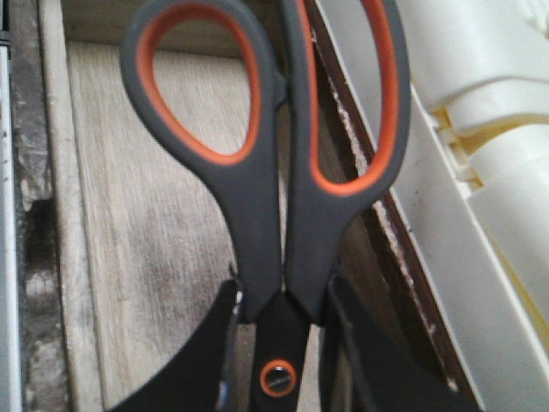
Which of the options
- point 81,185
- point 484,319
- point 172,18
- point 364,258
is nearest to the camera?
point 172,18

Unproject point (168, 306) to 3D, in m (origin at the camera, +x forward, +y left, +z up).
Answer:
(0.192, 0.050, -0.050)

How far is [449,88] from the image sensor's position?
0.482 feet

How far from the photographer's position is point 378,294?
163 mm

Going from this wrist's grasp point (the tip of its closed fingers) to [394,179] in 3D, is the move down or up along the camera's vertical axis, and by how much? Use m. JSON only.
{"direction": "up", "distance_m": 0.036}

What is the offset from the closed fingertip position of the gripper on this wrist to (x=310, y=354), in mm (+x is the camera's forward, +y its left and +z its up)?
(84, -15, -43)

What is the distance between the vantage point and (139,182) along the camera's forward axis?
21.2 centimetres

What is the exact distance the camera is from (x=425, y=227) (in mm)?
153

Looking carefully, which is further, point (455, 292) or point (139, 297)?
point (139, 297)

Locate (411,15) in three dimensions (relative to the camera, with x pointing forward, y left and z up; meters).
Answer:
(0.159, -0.050, 0.068)

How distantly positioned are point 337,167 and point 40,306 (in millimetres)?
120

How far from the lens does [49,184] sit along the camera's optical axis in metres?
0.129

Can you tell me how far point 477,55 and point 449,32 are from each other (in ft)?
0.044

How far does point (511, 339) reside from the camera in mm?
127

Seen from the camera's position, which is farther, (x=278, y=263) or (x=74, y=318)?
(x=74, y=318)

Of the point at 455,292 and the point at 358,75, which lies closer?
the point at 455,292

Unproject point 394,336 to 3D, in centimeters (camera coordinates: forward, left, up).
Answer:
(15.7, -4.3, -5.2)

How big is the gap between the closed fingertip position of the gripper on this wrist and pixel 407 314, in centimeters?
6.0

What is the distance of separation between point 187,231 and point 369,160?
99 millimetres

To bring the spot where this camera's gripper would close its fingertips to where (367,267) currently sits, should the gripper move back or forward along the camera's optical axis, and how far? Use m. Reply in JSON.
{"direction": "forward", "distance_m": 0.050}

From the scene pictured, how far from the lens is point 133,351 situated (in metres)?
0.177

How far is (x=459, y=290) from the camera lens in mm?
142

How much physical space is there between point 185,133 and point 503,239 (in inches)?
3.95

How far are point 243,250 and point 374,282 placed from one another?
0.252ft

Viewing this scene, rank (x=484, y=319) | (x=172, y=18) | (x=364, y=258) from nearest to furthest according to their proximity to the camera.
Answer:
(x=172, y=18)
(x=484, y=319)
(x=364, y=258)

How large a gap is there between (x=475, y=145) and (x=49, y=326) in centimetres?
14.6

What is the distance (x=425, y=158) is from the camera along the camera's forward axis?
15.2cm
